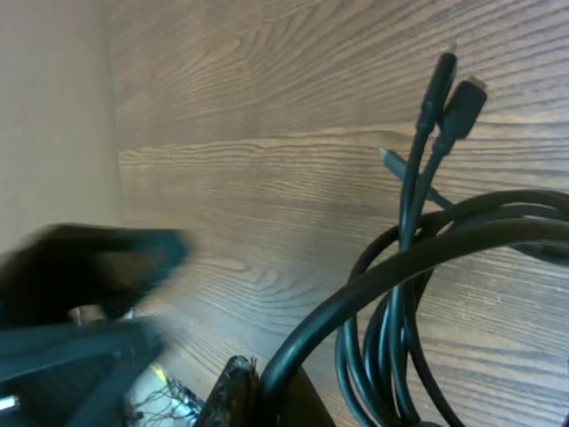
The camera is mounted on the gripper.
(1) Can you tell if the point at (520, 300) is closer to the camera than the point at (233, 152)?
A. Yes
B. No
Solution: A
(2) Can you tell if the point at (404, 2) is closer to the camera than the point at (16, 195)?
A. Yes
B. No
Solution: A
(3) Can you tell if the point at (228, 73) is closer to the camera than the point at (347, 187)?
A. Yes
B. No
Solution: B
